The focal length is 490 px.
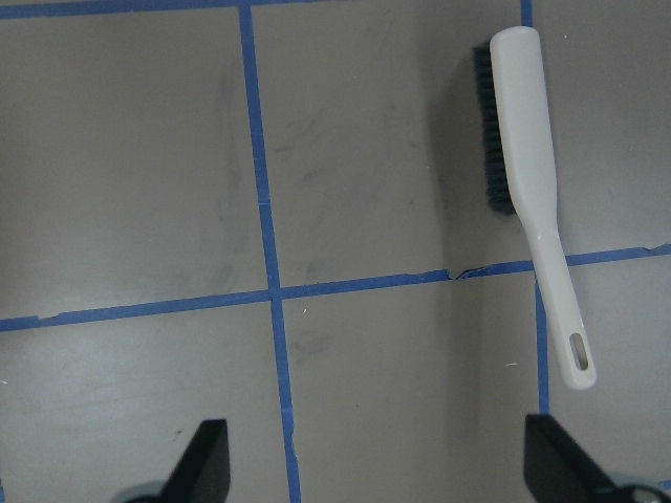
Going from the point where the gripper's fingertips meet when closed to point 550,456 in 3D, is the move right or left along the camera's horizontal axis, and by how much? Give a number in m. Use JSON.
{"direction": "right", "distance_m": 0.044}

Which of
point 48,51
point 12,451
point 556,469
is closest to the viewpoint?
point 556,469

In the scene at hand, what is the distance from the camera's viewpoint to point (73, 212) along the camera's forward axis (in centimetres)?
38.1

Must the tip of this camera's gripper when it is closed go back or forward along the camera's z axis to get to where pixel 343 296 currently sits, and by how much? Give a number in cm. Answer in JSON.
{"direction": "forward", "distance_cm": 25.5}

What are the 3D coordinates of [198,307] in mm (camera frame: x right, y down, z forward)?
(-114, 45, 401)

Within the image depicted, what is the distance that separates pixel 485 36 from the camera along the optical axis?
0.405 meters

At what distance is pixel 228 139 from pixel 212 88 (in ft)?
0.135

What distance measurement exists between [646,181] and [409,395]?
28.8cm

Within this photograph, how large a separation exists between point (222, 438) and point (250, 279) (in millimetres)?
270

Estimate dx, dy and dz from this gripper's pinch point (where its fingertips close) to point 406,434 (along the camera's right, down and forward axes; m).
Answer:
(0.050, 0.105, 0.277)

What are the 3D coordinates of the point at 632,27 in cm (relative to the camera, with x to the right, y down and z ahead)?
(25.7, -19.6, 42.0)

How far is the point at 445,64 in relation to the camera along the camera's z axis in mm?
404

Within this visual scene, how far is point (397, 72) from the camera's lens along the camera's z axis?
1.311 feet

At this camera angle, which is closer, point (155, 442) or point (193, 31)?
point (193, 31)

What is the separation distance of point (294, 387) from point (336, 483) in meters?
0.099

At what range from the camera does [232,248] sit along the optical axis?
39.9 centimetres

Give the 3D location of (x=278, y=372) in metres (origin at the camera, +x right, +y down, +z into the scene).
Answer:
(-0.050, 0.102, 0.416)

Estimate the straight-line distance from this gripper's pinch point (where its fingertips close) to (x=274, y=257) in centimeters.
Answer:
25.8

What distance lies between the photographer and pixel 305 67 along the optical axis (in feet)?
1.280

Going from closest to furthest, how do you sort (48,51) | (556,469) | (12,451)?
(556,469)
(48,51)
(12,451)

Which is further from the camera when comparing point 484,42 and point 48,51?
point 484,42

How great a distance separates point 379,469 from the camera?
438 millimetres

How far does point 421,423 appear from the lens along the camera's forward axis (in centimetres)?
43.8

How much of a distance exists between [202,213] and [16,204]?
0.463 feet

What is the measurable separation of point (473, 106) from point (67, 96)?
1.060 ft

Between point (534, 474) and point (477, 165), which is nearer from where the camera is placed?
point (534, 474)

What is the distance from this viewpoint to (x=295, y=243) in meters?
0.405
